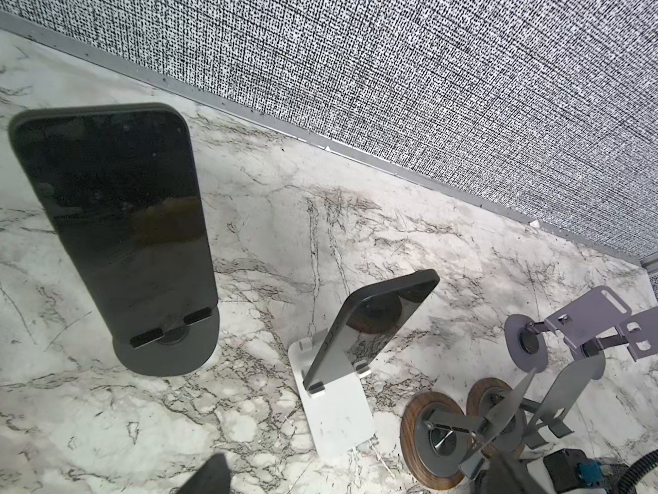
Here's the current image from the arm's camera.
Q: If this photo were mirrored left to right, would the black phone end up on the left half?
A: no
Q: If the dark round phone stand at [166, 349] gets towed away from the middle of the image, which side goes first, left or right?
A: left
